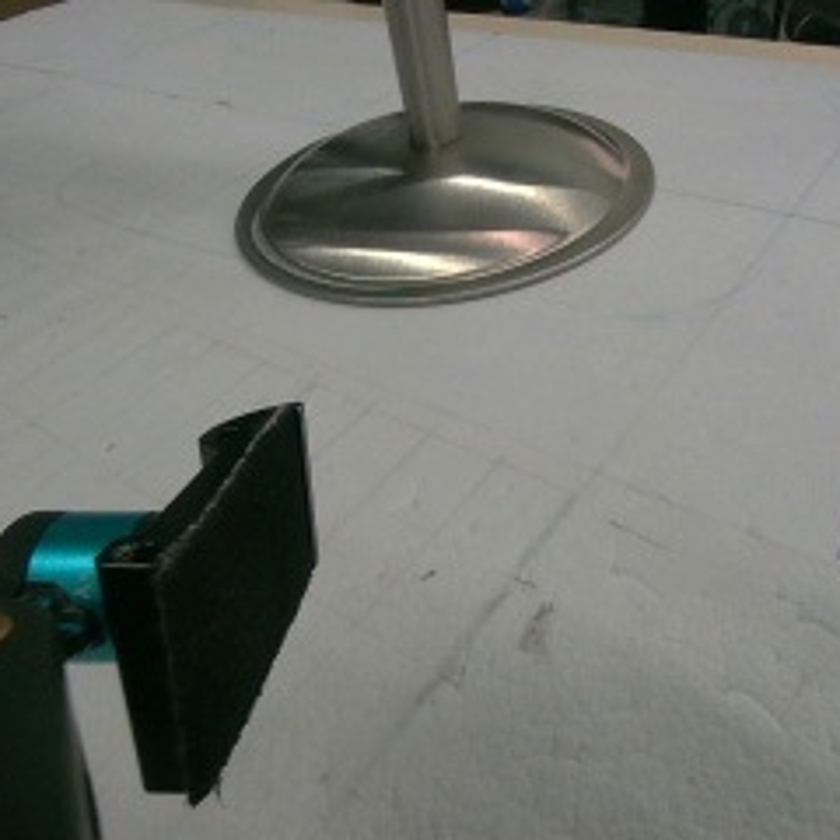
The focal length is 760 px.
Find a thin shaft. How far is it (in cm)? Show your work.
Location: (442, 99)
Opposite edges: (399, 77), (454, 68)
Size in pixels = sqrt((454 - 399)^2 + (77 - 68)^2) = 56 px
True size: about 1.8 cm
Depth = focal length * true size / size in pixels = 760 * 1.8 / 56 = 24.4 cm
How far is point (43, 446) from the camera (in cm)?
19.2
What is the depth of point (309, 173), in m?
0.278
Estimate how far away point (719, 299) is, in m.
0.208
